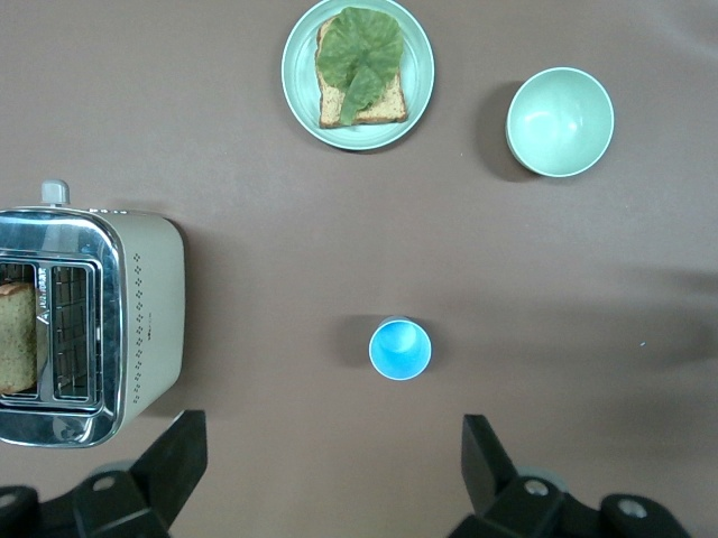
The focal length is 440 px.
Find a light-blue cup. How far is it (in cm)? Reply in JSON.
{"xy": [399, 346], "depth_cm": 61.1}
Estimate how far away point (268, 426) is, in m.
0.64
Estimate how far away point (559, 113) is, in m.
0.58
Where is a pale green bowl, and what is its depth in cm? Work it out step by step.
Position in the image: (559, 122)
Endpoints: (559, 67), (559, 176)
Apparent span = 176 - 67 = 109 px
Physical span: about 13.6 cm
Depth = focal length * physical span / apparent span = 440 * 13.6 / 109 = 54.9 cm
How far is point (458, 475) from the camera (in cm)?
64.8
